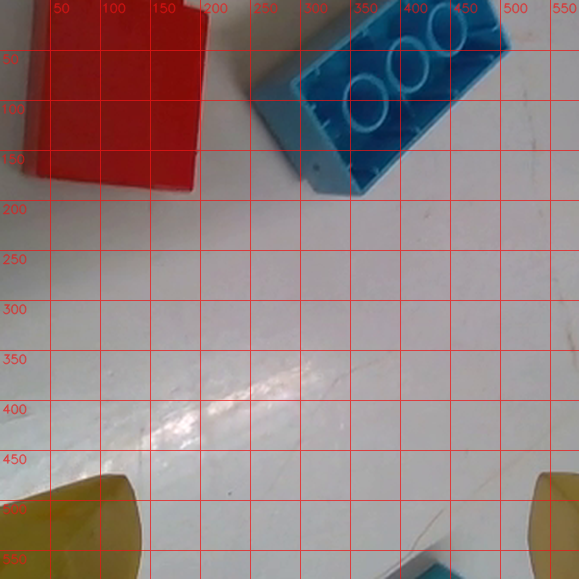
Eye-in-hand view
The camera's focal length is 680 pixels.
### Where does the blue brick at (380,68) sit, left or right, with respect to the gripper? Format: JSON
{"result": "right"}

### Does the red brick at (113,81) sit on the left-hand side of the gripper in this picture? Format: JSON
{"result": true}

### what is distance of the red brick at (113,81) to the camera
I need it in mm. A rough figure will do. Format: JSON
{"result_mm": 131}

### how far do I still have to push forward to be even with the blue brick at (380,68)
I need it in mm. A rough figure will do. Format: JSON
{"result_mm": 93}

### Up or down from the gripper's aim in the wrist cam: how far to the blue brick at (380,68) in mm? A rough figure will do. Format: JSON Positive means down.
{"down_mm": -43}

